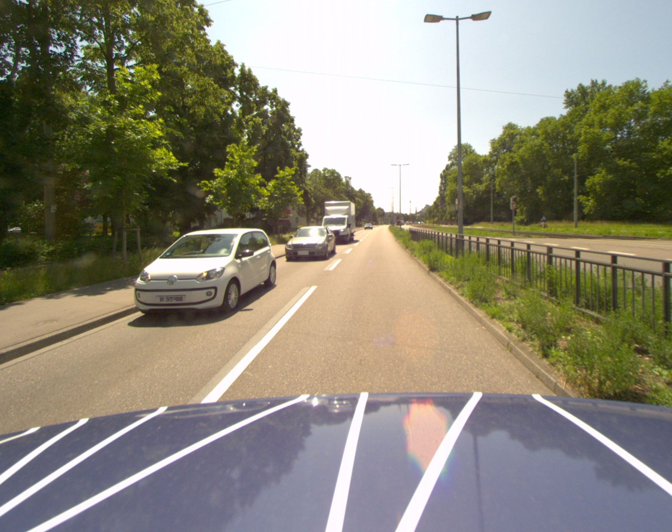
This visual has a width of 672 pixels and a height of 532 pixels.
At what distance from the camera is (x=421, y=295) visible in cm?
739

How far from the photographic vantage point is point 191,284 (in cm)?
578

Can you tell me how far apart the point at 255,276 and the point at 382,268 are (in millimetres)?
5540

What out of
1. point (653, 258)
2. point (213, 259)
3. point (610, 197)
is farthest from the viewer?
point (610, 197)

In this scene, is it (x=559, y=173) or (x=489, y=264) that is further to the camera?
(x=559, y=173)

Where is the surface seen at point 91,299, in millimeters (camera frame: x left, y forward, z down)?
(5241, 7906, 664)

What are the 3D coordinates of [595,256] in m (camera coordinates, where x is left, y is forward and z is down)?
(-11.47, 13.89, -0.39)

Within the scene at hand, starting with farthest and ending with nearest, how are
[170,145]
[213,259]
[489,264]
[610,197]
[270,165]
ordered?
[610,197]
[270,165]
[170,145]
[489,264]
[213,259]

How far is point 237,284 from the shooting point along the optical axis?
6.46 m

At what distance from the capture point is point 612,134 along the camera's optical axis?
154ft

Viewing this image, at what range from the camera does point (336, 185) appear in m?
69.3

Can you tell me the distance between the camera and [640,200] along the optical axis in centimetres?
4539

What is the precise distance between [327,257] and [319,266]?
1.46 meters

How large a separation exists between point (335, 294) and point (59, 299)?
232 inches

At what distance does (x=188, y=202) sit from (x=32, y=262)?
43.8 feet

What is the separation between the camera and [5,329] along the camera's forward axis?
19.3 feet

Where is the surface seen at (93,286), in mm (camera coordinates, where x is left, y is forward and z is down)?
(5953, 9015, 441)

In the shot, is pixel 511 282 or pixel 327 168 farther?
pixel 327 168

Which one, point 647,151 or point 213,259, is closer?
point 213,259

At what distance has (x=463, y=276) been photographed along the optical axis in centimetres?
677

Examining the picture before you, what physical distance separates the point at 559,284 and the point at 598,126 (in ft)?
228

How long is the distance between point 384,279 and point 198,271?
5.14 metres

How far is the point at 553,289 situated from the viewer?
5052 mm
